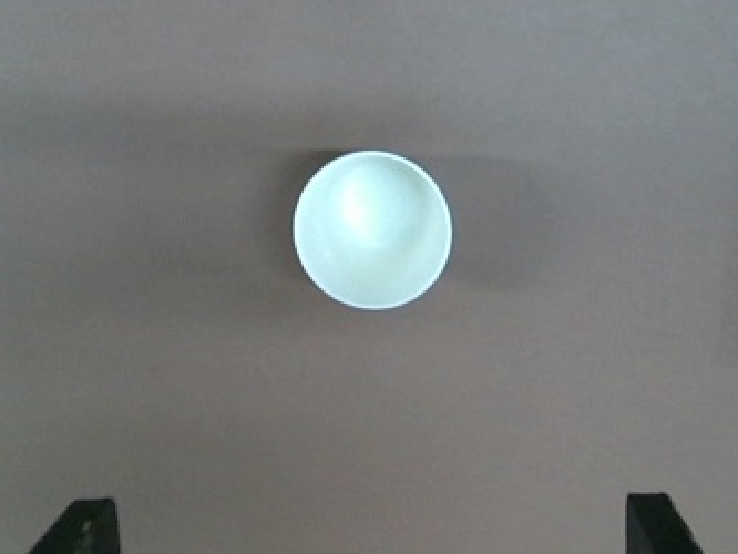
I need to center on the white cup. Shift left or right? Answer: Left.
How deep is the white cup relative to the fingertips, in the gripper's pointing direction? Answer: 32.4 cm.
